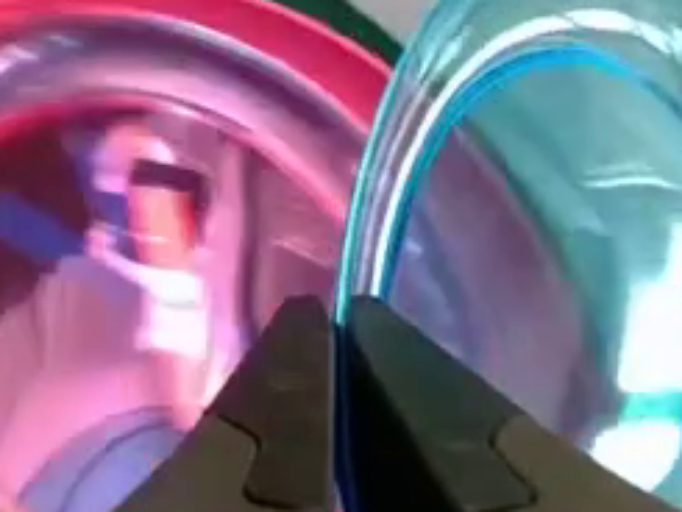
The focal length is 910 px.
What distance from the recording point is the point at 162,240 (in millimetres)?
214

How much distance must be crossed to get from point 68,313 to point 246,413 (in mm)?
127

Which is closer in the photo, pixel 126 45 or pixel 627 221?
pixel 627 221

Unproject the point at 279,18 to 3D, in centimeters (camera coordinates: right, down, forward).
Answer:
(-1.7, -6.5, 24.5)

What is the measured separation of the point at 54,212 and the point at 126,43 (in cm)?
4.9

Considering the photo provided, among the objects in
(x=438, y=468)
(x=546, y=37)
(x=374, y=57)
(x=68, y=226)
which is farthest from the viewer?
(x=374, y=57)

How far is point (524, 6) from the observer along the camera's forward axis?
0.149 meters

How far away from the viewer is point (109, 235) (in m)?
0.206

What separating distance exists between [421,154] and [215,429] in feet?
0.243

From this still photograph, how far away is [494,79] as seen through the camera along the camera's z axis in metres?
0.147

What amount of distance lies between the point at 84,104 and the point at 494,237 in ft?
0.357

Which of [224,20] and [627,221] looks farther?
[224,20]

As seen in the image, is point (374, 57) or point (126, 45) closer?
point (126, 45)

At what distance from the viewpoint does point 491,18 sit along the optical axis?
144 millimetres

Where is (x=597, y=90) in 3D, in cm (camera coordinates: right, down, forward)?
(4.4, -2.9, 16.1)

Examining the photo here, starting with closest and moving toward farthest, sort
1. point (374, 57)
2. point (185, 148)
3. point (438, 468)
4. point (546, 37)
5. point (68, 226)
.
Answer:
point (438, 468) < point (546, 37) < point (68, 226) < point (185, 148) < point (374, 57)

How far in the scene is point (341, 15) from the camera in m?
0.270

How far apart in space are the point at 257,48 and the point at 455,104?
111mm

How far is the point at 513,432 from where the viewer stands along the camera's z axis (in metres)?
0.075

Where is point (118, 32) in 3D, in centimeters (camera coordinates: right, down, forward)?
(-5.5, -5.6, 21.8)

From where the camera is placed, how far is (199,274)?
21.5cm

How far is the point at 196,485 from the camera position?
0.064 meters
